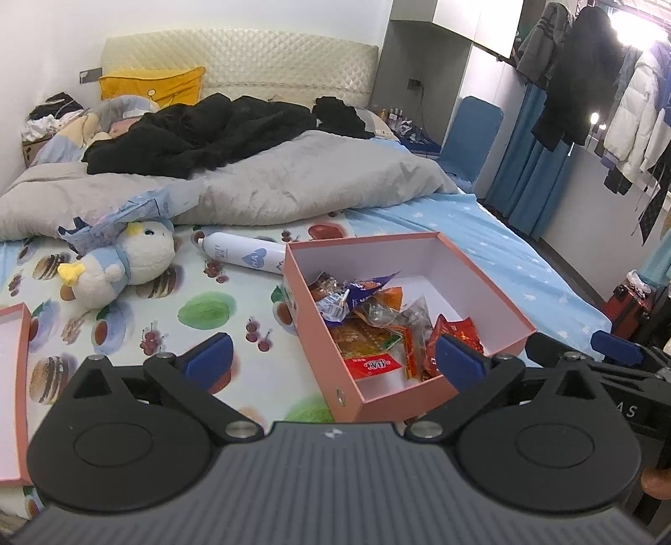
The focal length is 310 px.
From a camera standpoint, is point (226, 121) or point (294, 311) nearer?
point (294, 311)

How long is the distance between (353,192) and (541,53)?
4.521 ft

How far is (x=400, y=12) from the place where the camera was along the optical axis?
154.3 centimetres

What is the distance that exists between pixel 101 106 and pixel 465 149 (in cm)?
208.8

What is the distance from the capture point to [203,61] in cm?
146.9

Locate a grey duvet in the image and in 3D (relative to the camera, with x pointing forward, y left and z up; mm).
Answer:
(268, 188), at (777, 169, 191)

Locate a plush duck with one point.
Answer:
(122,263)

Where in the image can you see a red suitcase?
(631,310)

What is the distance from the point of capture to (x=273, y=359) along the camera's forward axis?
47.2 centimetres

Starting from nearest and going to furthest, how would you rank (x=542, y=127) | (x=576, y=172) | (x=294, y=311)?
1. (x=294, y=311)
2. (x=542, y=127)
3. (x=576, y=172)

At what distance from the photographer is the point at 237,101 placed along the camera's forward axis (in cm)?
106.9

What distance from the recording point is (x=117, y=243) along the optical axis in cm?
47.6

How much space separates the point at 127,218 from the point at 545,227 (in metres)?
2.694

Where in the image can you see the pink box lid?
(15, 377)

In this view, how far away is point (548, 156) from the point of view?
185.6 centimetres

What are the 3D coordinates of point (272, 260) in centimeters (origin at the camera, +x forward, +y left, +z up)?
(59.9, 12.0, 0.5)

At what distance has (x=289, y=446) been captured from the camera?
2.15 inches

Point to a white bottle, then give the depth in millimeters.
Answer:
(243, 253), 598 millimeters

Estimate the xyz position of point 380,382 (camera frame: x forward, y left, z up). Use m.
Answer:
(0.453, -0.070, -0.183)

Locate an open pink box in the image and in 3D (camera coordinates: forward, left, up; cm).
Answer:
(498,300), at (51.3, -29.7, -6.7)

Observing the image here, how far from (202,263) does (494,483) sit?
650 mm

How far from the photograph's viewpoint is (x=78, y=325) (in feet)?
1.357

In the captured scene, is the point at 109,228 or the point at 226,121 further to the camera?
the point at 226,121
